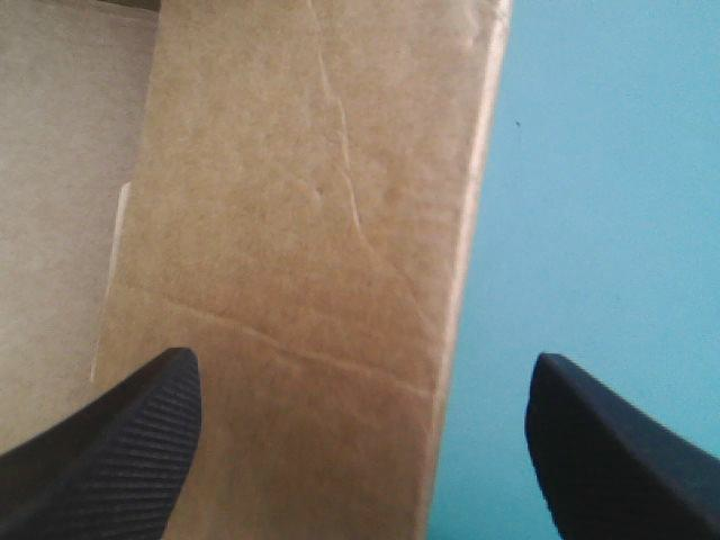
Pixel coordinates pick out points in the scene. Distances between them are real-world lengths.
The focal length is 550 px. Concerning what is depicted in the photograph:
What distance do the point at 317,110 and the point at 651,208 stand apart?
0.16m

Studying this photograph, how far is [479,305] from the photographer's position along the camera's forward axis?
0.718ft

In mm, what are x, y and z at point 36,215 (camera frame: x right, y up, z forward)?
(-118, 10, 205)

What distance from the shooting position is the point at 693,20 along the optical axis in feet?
0.73

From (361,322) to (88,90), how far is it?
154 mm

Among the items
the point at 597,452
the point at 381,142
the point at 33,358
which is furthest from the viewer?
the point at 33,358

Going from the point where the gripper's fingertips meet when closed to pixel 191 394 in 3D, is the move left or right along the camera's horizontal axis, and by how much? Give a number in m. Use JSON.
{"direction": "left", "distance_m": 0.036}

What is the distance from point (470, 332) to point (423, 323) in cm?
11.8

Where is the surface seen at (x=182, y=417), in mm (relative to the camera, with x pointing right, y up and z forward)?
(-35, -34, 110)

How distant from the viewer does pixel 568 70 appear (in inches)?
8.67

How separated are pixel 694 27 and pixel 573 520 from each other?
207 millimetres

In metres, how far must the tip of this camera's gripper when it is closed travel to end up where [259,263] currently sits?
0.04

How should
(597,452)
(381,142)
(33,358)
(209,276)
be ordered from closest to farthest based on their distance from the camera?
1. (597,452)
2. (381,142)
3. (209,276)
4. (33,358)

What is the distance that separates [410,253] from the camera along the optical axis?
11.0cm

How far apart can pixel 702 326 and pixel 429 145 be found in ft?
0.58

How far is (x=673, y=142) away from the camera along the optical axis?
8.80 inches

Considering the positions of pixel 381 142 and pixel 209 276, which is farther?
pixel 209 276

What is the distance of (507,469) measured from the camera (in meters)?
0.22

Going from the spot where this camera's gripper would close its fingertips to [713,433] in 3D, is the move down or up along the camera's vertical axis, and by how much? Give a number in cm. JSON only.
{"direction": "down", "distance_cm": 4.5}

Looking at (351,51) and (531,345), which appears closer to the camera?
(351,51)

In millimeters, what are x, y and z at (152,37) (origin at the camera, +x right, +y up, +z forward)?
(-77, 77, 209)

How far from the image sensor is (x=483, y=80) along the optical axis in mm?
104

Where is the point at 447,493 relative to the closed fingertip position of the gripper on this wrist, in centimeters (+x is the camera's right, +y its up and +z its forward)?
(3.3, -6.5, 9.7)

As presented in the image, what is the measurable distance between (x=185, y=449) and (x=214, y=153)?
7.0cm

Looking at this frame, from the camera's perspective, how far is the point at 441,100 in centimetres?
10.8

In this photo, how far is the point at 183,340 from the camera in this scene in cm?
14.2
